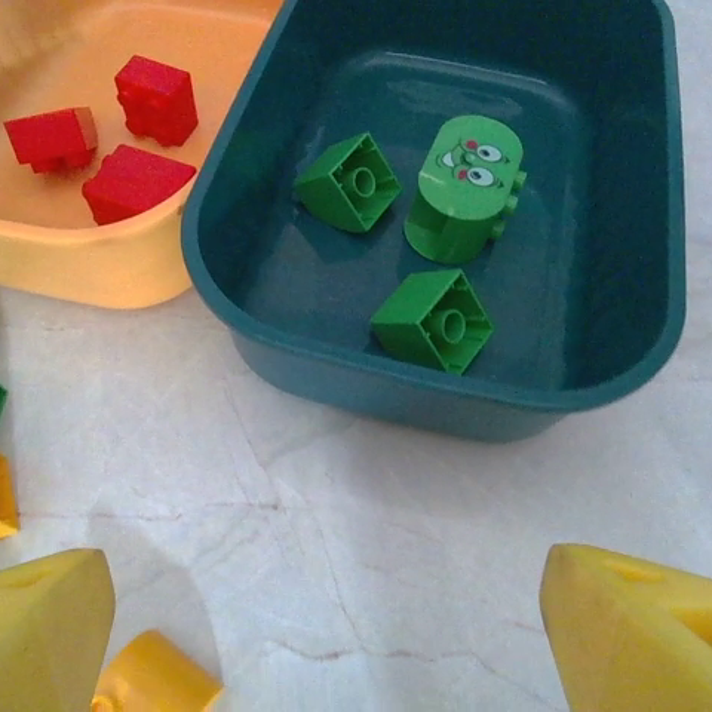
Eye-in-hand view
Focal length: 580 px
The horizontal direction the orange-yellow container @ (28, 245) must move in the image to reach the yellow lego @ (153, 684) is right.
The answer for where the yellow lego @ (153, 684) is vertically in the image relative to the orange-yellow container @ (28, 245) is down.
